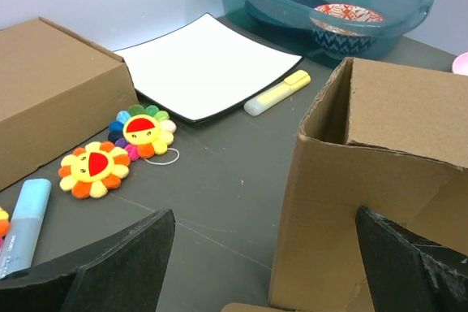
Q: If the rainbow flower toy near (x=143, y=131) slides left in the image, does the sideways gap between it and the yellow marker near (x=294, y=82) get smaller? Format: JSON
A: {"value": "no"}
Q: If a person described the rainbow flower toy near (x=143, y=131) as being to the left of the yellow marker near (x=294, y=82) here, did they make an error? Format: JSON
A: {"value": "no"}
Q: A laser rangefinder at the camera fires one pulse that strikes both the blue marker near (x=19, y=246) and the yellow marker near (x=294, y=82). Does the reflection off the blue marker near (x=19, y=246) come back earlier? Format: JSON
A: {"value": "yes"}
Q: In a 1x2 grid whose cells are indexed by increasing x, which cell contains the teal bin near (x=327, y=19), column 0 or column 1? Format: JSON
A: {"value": "column 1"}
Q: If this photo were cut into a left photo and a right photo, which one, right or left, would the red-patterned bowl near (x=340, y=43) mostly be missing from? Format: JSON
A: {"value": "left"}
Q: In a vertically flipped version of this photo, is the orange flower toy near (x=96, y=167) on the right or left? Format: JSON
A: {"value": "left"}
